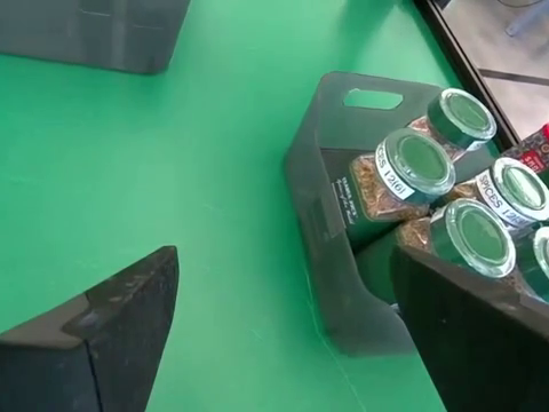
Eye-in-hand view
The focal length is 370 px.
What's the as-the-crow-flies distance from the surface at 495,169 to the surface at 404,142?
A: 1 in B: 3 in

B

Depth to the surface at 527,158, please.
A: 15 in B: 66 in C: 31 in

A

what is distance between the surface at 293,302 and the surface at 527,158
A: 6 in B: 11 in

B

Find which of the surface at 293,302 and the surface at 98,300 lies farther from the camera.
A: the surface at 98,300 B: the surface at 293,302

B

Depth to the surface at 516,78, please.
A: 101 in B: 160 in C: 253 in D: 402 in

A

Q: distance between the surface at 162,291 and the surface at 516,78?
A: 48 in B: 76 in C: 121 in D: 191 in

C

